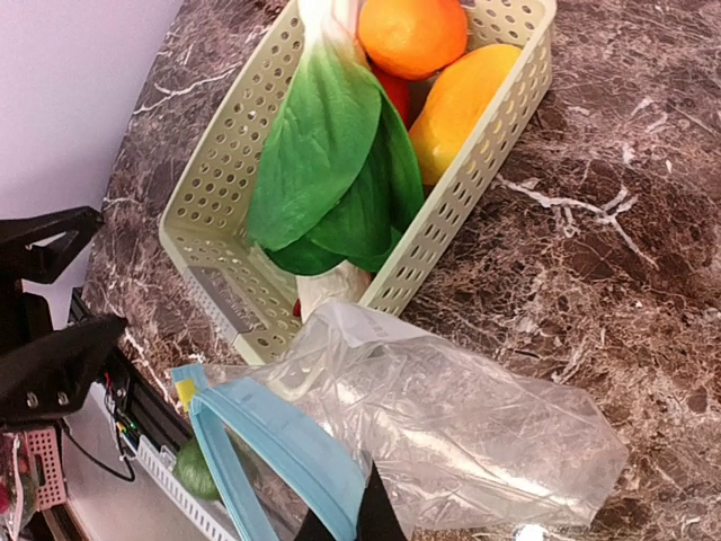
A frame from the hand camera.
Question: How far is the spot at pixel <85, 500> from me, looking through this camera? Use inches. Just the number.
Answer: 22.5

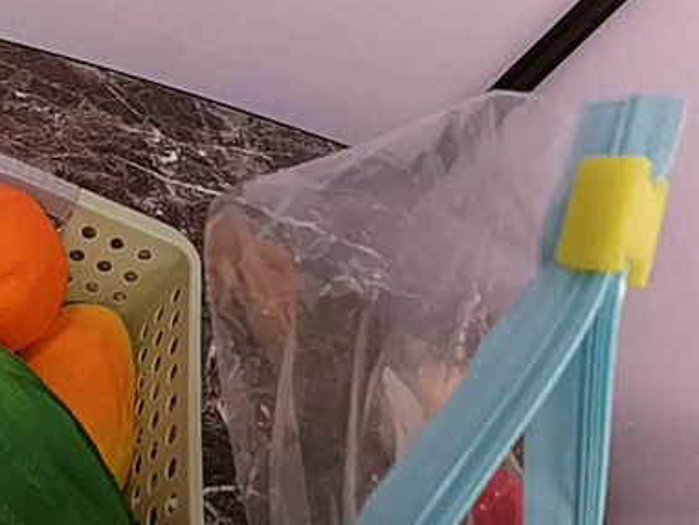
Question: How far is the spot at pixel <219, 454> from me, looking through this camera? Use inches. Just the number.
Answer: 12.9

